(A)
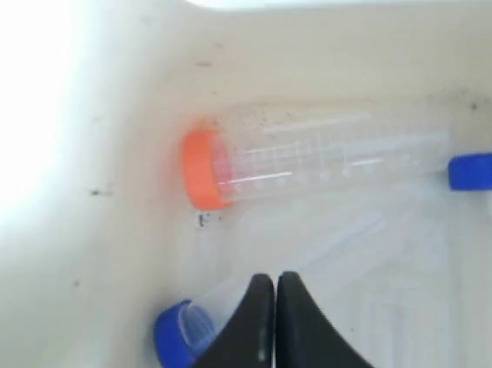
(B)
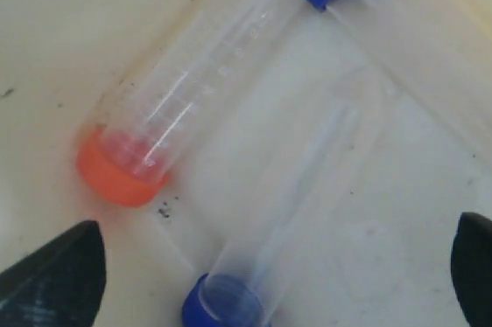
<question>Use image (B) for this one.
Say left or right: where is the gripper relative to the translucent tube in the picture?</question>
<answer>Right.</answer>
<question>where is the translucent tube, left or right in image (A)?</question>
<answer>Right.</answer>
